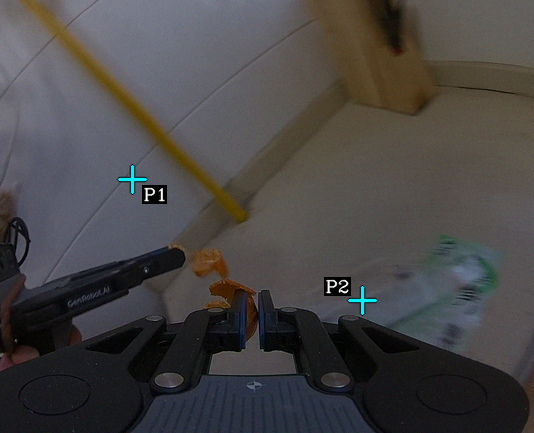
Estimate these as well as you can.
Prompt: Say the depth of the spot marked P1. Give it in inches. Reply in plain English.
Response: In camera coordinates, the spot marked P1 has a depth of 15.0 inches.

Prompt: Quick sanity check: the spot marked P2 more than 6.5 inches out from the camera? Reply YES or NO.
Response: YES.

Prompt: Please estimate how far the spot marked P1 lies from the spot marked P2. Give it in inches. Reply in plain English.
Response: The actual distance between the spot marked P1 and the spot marked P2 is close to 13.6 inches.

